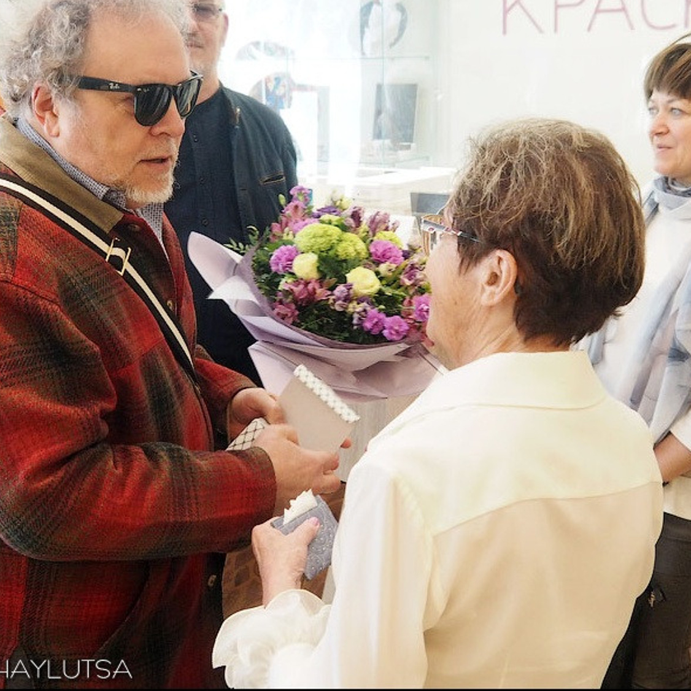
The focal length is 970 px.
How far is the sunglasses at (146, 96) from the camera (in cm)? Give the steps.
Opposite edges: (76, 87), (202, 82)
Actual size ≈ 15.4 cm
Size in the image = √((202 − 76)² + (87 − 82)²) = 126 px
Depth = focal length × actual size ÷ size in the image = 970 × 15.4 ÷ 126 = 118.6 cm
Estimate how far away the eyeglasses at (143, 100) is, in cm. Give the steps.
Opposite edges: (75, 87), (202, 83)
Actual size ≈ 15.5 cm
Size in the image = √((202 − 75)² + (87 − 83)²) = 127 px
Depth = focal length × actual size ÷ size in the image = 970 × 15.5 ÷ 127 = 118.4 cm
